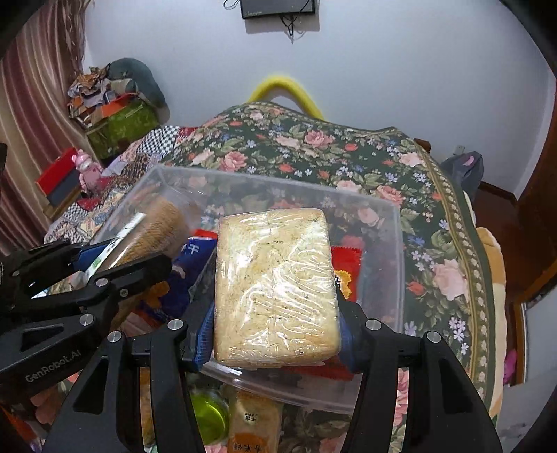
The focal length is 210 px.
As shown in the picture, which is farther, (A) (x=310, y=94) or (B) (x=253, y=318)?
(A) (x=310, y=94)

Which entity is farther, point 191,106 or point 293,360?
point 191,106

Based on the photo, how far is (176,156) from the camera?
16.97 inches

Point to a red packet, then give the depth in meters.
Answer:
[345,272], 0.176 meters

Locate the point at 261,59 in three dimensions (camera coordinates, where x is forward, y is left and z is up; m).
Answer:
(0.970, 0.062, 1.008)

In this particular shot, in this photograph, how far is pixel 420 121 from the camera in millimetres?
980

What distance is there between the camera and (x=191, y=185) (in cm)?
21.8

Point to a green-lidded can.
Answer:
(209, 415)

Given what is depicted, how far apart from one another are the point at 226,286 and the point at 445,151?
1657 millimetres

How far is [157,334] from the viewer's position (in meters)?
0.067

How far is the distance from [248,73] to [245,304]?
1391mm

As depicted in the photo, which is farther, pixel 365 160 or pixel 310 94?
pixel 310 94

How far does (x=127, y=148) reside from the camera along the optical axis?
2.981 ft

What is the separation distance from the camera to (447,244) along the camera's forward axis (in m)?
0.217

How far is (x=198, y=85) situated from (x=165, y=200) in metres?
1.479

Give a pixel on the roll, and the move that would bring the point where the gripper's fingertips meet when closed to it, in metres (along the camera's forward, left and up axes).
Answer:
[157, 230], offset (-0.013, 0.070, 0.037)

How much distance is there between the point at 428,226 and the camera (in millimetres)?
245

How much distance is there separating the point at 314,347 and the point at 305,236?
0.166ft

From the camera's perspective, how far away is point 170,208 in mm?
123

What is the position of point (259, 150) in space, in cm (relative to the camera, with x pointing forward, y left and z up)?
(36.1, 2.2, 14.3)

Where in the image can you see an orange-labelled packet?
(254,422)
